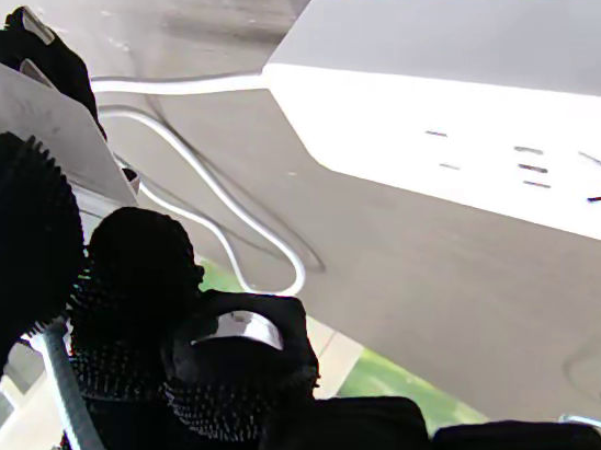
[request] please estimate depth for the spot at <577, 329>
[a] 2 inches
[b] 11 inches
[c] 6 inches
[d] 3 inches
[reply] [b]
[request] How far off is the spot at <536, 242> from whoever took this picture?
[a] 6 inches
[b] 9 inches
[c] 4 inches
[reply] [b]
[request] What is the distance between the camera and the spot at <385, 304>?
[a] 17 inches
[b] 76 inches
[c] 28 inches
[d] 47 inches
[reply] [a]
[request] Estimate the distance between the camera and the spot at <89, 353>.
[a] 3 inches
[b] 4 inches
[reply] [b]
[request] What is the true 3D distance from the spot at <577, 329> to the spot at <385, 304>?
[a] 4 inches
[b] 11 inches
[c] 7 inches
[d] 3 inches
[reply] [c]
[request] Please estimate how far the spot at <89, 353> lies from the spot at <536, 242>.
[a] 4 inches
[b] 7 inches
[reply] [b]
